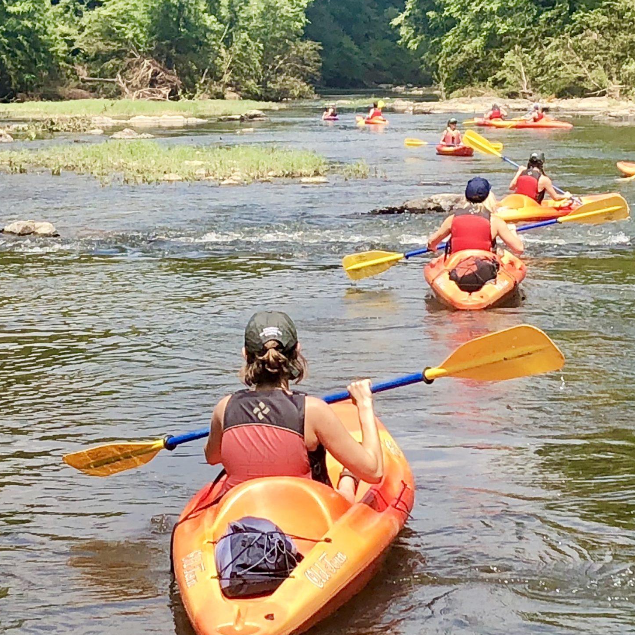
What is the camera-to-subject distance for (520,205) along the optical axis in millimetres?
13852

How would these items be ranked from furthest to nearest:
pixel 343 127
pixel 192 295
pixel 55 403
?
pixel 343 127, pixel 192 295, pixel 55 403

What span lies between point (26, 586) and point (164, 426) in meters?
2.18

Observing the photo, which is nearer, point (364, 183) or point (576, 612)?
point (576, 612)

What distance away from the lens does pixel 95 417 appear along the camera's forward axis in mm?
7353

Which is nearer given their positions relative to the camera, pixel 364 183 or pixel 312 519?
pixel 312 519

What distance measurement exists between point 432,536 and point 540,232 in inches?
377

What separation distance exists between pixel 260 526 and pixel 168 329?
5336 millimetres

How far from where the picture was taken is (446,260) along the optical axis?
10.5 meters

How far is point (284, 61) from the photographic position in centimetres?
5453

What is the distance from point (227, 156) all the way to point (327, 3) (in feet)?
169

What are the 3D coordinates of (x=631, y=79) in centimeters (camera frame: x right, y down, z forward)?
(918, -696, 3897)

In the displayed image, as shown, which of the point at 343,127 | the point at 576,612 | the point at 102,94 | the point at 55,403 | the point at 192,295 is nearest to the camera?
the point at 576,612

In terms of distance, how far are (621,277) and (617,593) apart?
7137 mm

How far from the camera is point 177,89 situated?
4862cm

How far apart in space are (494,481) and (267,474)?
164cm

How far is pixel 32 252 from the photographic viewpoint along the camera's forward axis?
13508 millimetres

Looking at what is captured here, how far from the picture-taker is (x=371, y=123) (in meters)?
34.5

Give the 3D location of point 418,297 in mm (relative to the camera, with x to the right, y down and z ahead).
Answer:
(834, -167, 11102)

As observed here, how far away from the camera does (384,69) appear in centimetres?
7198

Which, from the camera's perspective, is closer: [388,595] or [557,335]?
[388,595]

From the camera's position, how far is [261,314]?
191 inches

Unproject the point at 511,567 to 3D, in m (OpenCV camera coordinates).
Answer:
(0.73, 0.94, 5.05)
